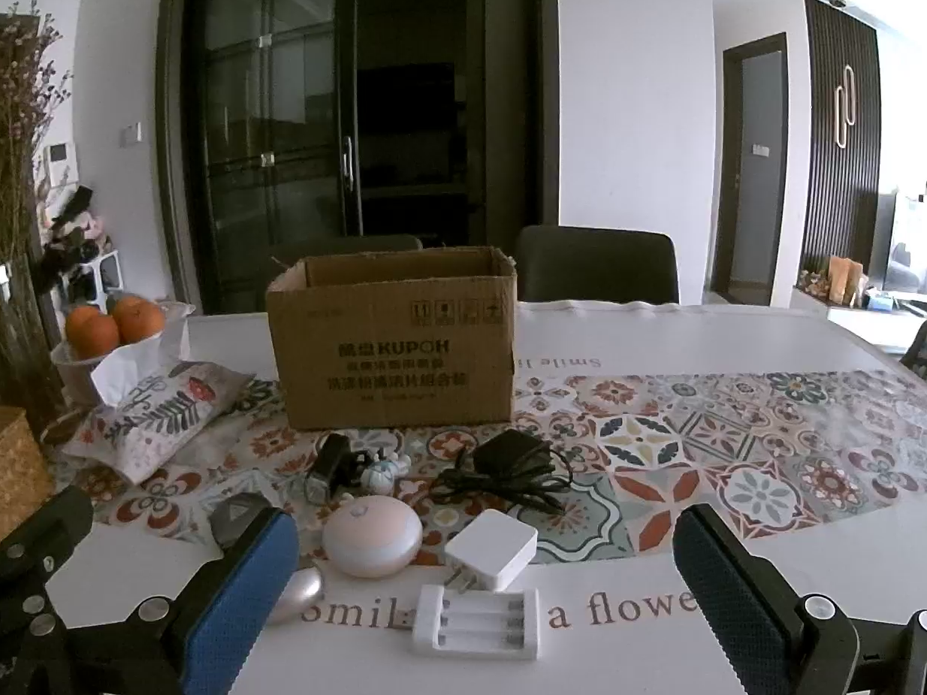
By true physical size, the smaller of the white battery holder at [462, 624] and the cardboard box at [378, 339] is the white battery holder.
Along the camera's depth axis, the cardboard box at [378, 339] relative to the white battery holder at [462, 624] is farther.
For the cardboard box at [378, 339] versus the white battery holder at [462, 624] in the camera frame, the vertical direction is up.
